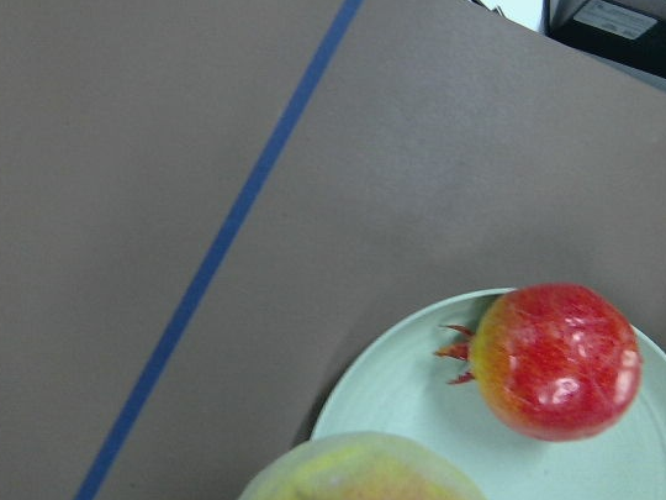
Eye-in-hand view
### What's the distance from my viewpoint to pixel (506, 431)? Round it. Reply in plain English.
Roughly 32 cm.

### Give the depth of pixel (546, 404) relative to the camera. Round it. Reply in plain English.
It's roughly 26 cm from the lens.

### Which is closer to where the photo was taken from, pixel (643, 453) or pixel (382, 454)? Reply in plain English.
Should be pixel (382, 454).

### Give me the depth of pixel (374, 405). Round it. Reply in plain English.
31 cm.

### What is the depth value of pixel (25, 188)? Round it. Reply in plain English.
32 cm, roughly.

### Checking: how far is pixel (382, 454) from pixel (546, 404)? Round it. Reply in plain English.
I'd say 11 cm.

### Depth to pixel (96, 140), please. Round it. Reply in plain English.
I'd estimate 33 cm.

